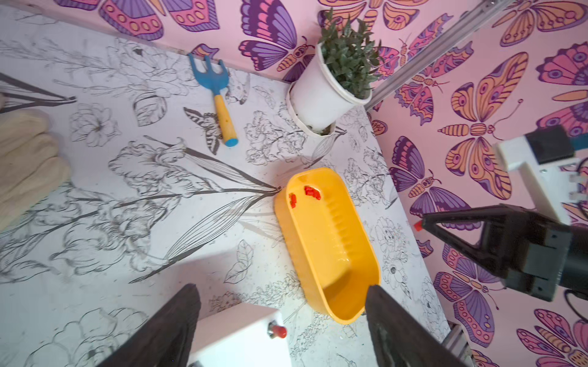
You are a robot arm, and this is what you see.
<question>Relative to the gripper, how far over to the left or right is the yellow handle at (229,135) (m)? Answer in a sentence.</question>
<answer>Relative to the jaws, the side-to-side position of the yellow handle at (229,135) is 0.099m to the left.</answer>
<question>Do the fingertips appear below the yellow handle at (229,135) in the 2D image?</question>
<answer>Yes.</answer>
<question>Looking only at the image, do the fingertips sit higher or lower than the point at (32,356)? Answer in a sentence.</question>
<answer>In the image, the fingertips appear higher than the point at (32,356).</answer>
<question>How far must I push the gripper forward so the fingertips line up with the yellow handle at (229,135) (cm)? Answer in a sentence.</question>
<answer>Measured along the approach axis, the fingertips are short of the yellow handle at (229,135) by 30.8cm.</answer>
